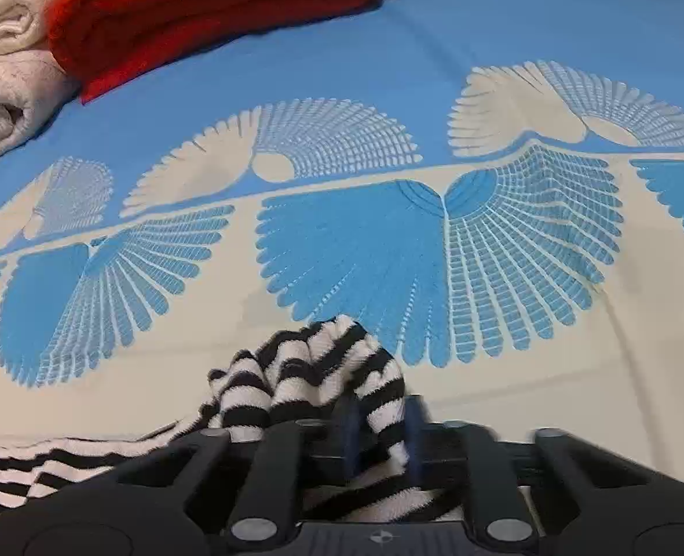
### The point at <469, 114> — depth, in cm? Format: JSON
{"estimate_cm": 34.5}

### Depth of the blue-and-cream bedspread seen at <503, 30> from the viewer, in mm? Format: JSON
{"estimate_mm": 462}

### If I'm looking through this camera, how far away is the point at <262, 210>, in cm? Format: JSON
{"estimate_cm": 32.0}

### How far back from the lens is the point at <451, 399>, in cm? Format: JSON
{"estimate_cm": 19.5}

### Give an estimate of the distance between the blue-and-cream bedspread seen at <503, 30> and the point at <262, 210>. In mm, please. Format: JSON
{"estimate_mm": 398}

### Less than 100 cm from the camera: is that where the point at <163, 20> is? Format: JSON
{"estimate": true}

